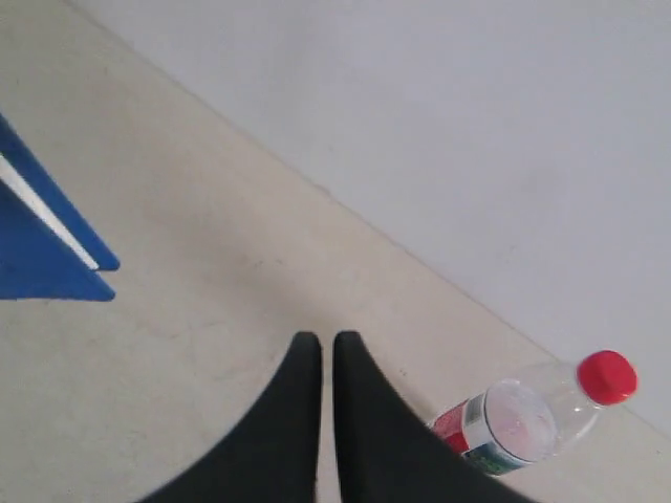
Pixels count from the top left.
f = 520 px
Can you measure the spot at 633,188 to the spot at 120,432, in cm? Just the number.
47.8
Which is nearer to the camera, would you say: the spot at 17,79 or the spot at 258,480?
spot at 258,480
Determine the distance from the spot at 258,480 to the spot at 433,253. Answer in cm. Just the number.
56.5
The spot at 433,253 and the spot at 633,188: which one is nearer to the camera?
spot at 633,188
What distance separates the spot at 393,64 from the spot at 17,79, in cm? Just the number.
43.1
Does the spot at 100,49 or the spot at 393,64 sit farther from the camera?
spot at 100,49
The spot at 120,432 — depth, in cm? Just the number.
42.7
